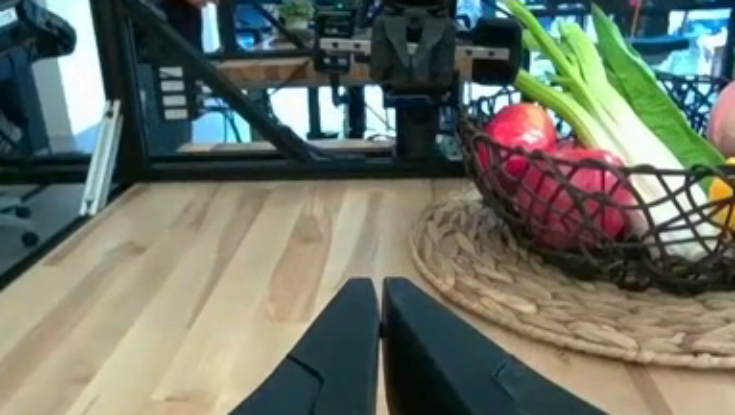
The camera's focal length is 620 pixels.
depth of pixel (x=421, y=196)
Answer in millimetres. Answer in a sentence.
Pixel (x=421, y=196) is at a depth of 687 millimetres.

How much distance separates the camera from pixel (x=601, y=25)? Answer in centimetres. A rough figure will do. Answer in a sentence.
Pixel (x=601, y=25) appears at a camera distance of 60 centimetres.

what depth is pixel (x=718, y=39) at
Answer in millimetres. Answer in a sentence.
The camera is separated from pixel (x=718, y=39) by 3970 millimetres.

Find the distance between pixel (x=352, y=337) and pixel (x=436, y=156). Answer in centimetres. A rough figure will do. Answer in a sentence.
Pixel (x=436, y=156) lies at a distance from pixel (x=352, y=337) of about 67 centimetres.

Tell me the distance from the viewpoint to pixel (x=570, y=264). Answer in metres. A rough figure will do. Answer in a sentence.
The range from the camera to pixel (x=570, y=264) is 0.49 metres.

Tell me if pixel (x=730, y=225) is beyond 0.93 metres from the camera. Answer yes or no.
No

